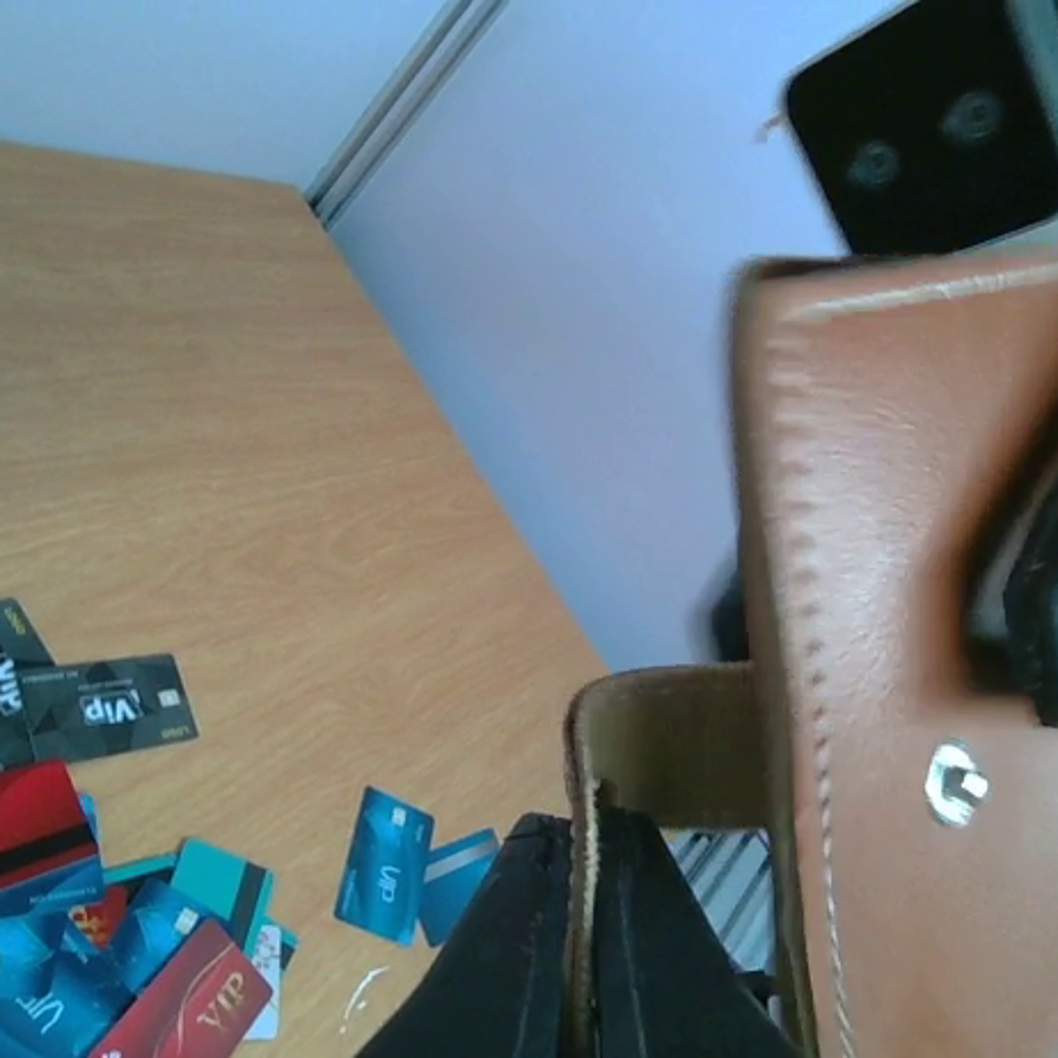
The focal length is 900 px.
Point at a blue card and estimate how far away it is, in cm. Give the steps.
Pixel: (379, 903)
Edge pixels: (372, 931), (401, 803)
Apparent size = √((401 - 372)² + (931 - 803)²) = 131 px
Real size ≈ 7.9 cm
Depth = focal length · real size / apparent size = 900 · 7.9 / 131 = 54.3 cm
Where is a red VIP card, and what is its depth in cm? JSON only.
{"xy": [1, 834], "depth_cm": 40.5}
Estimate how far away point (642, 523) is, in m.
0.805
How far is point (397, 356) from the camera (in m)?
0.832
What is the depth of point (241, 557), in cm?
58.8
